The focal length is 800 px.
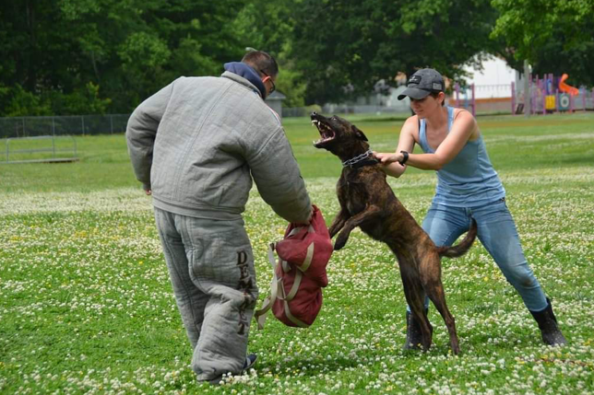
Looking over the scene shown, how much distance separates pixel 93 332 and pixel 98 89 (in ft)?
202

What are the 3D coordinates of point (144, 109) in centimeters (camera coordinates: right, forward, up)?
(-109, 574, 63)

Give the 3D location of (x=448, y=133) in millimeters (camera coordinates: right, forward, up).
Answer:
(1202, 6352, 504)

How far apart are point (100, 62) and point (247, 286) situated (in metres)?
66.4

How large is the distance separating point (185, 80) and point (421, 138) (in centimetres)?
206

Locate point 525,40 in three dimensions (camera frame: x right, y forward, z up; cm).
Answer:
(783, 2747, 538)

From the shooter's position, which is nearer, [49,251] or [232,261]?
[232,261]

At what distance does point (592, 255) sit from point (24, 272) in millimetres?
7396

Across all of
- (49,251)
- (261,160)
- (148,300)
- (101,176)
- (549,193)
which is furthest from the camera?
(101,176)

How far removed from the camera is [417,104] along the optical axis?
6377mm

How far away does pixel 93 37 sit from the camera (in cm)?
6246

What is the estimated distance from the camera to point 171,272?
5841mm

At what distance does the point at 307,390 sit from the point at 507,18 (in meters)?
24.0

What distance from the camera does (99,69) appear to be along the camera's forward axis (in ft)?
228

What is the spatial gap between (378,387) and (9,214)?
13445 millimetres

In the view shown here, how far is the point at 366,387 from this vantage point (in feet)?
17.6

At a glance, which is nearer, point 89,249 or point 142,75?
point 89,249

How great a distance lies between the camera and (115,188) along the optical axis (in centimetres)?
2378

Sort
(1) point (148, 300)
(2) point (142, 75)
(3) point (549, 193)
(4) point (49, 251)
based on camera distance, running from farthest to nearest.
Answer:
(2) point (142, 75)
(3) point (549, 193)
(4) point (49, 251)
(1) point (148, 300)

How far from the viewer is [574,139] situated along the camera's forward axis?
1507 inches

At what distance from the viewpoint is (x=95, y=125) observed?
61.4 metres

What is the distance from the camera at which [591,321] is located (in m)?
7.22

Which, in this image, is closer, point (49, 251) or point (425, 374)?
point (425, 374)
